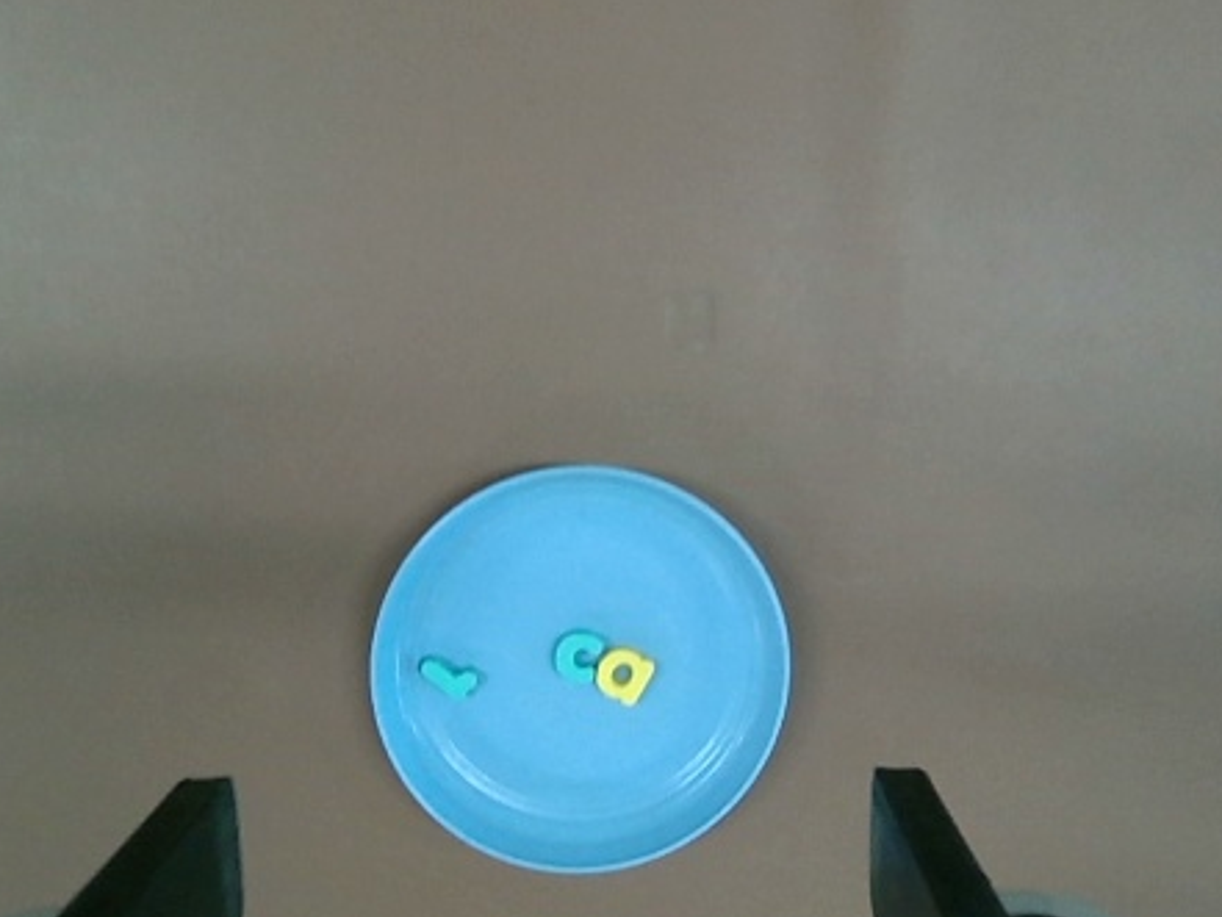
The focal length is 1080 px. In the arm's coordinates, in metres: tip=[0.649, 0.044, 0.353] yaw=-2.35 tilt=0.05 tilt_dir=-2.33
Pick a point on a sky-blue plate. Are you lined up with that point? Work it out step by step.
Sky-blue plate: at (705, 577)
Going straight down, the gripper lands at: (569, 466)
Offset right in the picture ≈ 0.065 m
Offset up in the picture ≈ -0.058 m
Picture right, in the arm's axes = (cos(yaw), sin(yaw)) = (cos(-2.35), sin(-2.35)) = (-0.703, -0.711)
Picture up, in the arm's axes = (-sin(yaw), cos(yaw)) = (0.711, -0.703)
Move = offset right · picture right + offset up · picture up = 0.065 · (-0.703, -0.711) + (-0.058) · (0.711, -0.703) = (-0.087, -0.005) m
Goal = tip + move = (0.649, 0.044) + (-0.087, -0.005) = (0.562, 0.039) m
Distance to move = √((-0.087)² + (-0.005)²) = 0.087 m
Lined up (within 0.02 m)? 0.087 ≥ 0.02, so no
